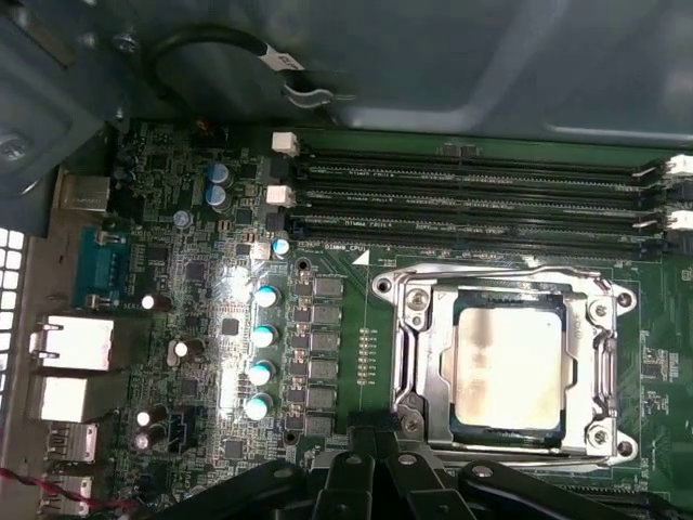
(1) Q: distance between the cpu @ (509, 368) and the green motherboard @ (194, 283)? Give it in cm. Leave out the unit.
Solution: 12.7
(2) The green motherboard @ (194, 283) is how far from the camera? Give it in cm. Leave out the unit.
Solution: 17.2
(3) What's the camera's distance to the cpu @ (509, 368)? Give it in cm. Leave out the unit.
Solution: 15.9
(4) Estimate the distance from the camera to the surface at (7, 269). Give it in cm. Leave out the unit.
Solution: 13.0
(5) If you measured from the camera, how much farther would the surface at (517, 194) be than the surface at (414, 47)? Give it in cm. Leave out the unit.
Solution: 4.4
